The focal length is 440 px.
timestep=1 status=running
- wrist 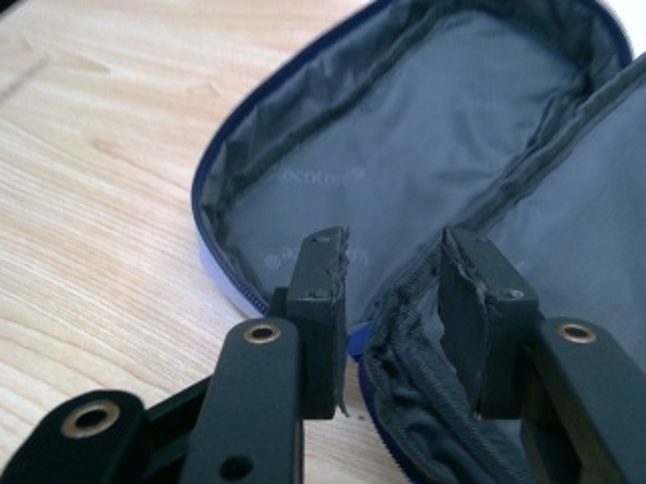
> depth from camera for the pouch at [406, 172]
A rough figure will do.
211 mm.
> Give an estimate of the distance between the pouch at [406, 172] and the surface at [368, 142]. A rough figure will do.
27 mm.
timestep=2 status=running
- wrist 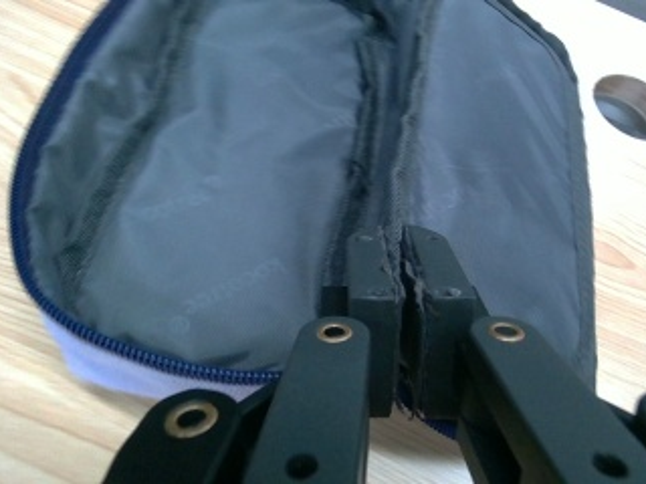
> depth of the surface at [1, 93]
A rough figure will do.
203 mm.
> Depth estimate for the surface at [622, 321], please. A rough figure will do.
176 mm.
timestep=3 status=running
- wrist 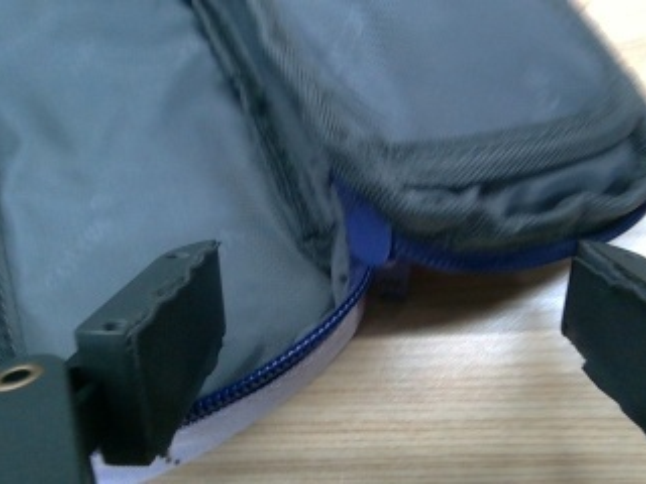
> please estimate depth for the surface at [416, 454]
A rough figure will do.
109 mm.
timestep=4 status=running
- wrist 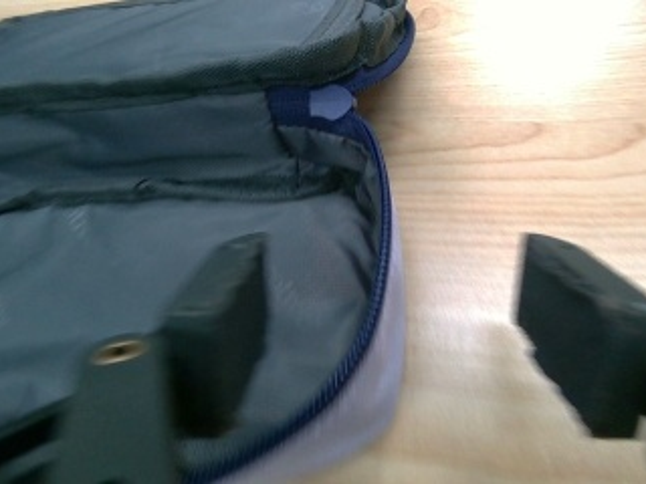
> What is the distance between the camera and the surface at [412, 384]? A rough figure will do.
128 mm.
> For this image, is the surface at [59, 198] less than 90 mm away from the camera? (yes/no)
No.
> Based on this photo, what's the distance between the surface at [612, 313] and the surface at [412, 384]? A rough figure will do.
74 mm.
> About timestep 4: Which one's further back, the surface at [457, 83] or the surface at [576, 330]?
The surface at [457, 83].
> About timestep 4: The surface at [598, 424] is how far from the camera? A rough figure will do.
68 mm.
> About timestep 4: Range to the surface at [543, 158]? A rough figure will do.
147 mm.
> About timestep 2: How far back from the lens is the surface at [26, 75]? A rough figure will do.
209 mm.
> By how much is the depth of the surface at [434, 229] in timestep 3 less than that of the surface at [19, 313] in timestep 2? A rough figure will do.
80 mm.
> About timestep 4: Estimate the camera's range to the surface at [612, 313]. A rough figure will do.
63 mm.
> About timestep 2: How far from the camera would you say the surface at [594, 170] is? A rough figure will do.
210 mm.
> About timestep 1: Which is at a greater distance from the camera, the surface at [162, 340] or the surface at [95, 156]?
The surface at [95, 156].
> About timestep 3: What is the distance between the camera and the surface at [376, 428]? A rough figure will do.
113 mm.
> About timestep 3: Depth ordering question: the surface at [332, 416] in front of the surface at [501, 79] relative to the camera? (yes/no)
No.
